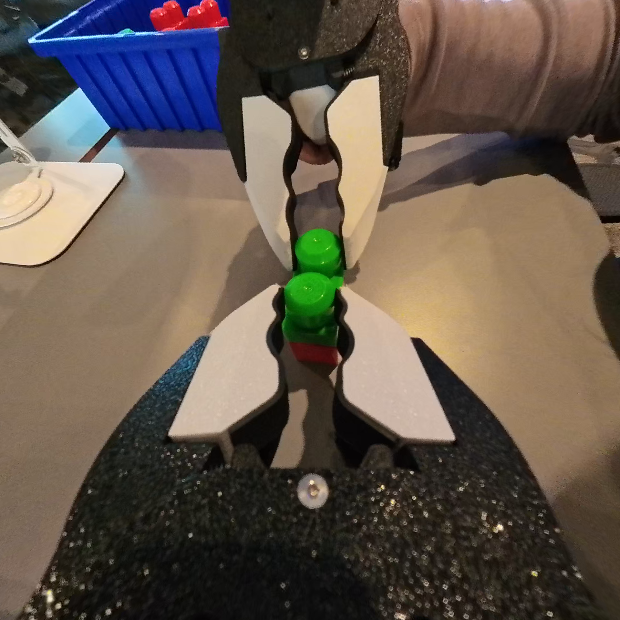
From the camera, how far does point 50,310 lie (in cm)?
24.3

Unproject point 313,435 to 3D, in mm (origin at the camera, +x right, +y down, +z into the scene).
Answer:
(2, 82, 170)

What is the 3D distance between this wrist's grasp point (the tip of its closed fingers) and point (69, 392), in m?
0.209

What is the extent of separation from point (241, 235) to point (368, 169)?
0.163 m

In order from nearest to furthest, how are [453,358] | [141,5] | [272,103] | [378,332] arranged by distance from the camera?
[378,332] → [272,103] → [453,358] → [141,5]

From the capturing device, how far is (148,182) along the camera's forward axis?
1.061 ft

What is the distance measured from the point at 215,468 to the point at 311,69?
0.175 metres

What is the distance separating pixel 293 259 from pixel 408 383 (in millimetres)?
100

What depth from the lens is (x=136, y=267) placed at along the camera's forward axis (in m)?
0.257

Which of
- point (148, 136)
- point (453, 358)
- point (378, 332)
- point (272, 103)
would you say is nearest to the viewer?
point (378, 332)

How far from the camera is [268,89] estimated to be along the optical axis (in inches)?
5.65

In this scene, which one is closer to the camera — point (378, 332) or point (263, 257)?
point (378, 332)

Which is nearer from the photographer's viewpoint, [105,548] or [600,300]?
[105,548]

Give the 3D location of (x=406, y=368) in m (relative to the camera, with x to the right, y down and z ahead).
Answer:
(0.030, 0.018, 0.082)

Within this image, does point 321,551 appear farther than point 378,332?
No

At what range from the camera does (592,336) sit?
0.591 ft

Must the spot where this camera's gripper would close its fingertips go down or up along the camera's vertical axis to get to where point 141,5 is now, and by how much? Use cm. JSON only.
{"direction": "up", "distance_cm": 48.2}

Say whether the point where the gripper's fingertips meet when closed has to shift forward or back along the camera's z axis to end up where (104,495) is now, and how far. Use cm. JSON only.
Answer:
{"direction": "back", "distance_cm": 9.2}

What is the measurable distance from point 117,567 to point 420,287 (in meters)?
0.219

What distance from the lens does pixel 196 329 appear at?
0.711 feet

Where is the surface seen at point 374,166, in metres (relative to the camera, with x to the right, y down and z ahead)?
(0.033, -0.074, 0.133)

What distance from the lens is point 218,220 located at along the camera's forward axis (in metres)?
0.277

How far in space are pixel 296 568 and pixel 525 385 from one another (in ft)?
0.635

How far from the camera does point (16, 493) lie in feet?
0.562

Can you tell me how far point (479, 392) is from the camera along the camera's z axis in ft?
0.562

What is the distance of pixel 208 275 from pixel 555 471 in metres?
0.281

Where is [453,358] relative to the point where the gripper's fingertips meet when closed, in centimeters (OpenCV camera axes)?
(10.1, 4.3, 3.9)
